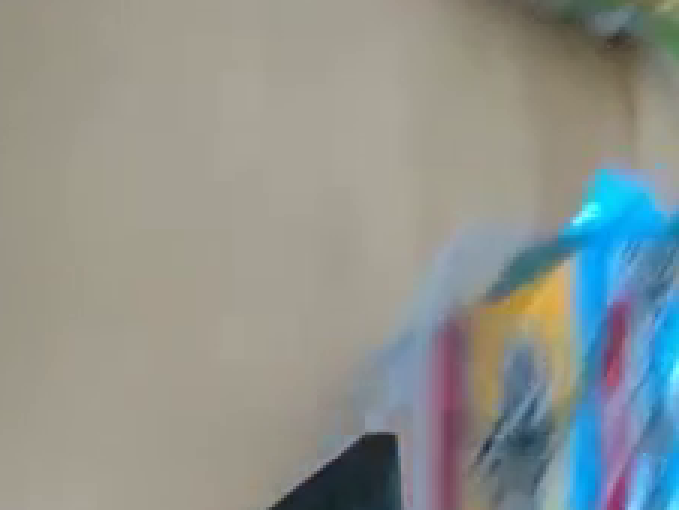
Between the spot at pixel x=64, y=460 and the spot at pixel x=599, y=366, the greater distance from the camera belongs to the spot at pixel x=64, y=460.
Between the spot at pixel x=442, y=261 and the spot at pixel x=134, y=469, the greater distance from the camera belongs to the spot at pixel x=442, y=261.
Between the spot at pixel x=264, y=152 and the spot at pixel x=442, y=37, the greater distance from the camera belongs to the spot at pixel x=442, y=37.
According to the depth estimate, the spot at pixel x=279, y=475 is 256 millimetres from the camera.
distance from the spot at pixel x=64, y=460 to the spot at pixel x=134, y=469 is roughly 16 millimetres
